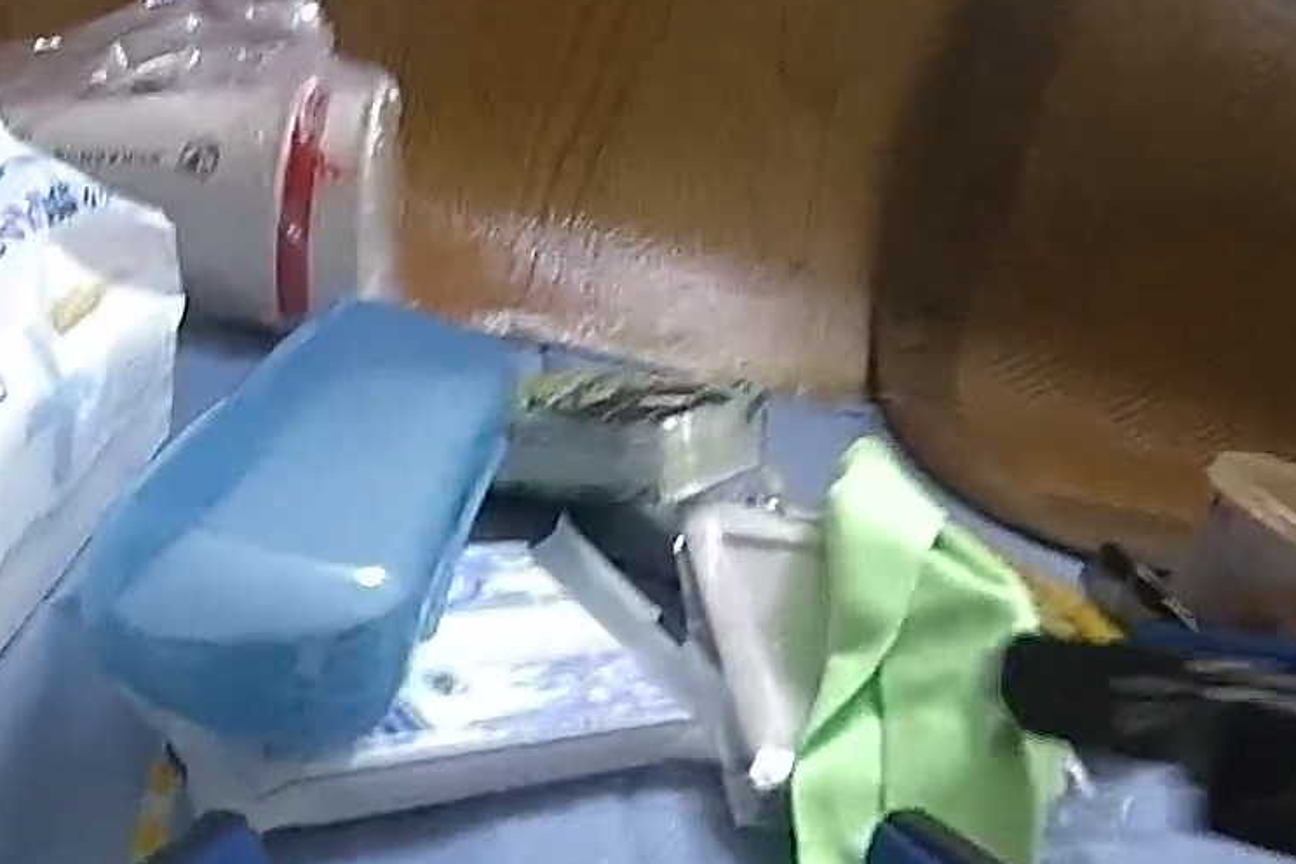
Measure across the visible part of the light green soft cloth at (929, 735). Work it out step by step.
Physical size: about 5.1 cm
Edge pixels: (803, 718), (1072, 756)
Size in the image = sqrt((1072 - 803)^2 + (756 - 718)^2) = 272 px
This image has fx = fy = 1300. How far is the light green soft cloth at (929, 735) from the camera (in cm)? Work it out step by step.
Depth = focal length * physical size / size in the image = 1300 * 5.1 / 272 = 24.4 cm
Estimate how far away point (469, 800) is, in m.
0.226
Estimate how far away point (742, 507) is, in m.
0.316
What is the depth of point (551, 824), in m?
0.225
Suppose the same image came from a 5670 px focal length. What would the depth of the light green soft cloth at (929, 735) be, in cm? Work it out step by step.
Depth = focal length * physical size / size in the image = 5670 * 5.1 / 272 = 106.3 cm
